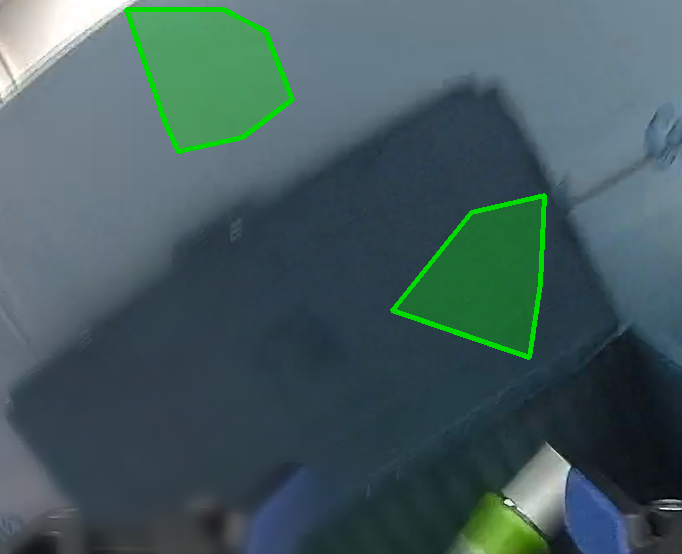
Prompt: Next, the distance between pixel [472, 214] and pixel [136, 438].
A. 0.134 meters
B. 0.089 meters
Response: A

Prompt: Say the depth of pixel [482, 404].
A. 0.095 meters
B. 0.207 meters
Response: B

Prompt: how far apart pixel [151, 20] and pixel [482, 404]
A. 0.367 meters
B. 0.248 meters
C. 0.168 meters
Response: C

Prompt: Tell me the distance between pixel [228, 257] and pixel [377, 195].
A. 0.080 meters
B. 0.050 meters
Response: B

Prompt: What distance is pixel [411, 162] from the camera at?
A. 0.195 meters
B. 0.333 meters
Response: A

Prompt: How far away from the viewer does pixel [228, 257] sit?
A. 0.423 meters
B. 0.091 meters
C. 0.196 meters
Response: C

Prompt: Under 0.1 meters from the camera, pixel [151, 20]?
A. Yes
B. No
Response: B

